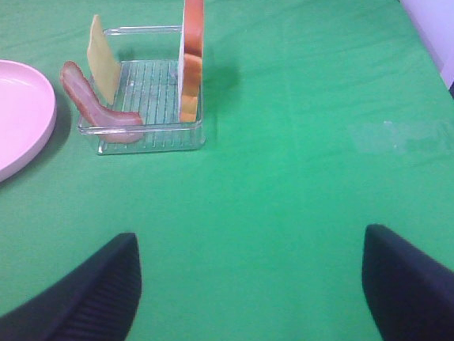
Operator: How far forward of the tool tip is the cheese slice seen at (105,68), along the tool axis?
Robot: Approximately 41.2cm.
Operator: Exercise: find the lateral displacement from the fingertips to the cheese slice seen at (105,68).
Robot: 17.1cm to the left.
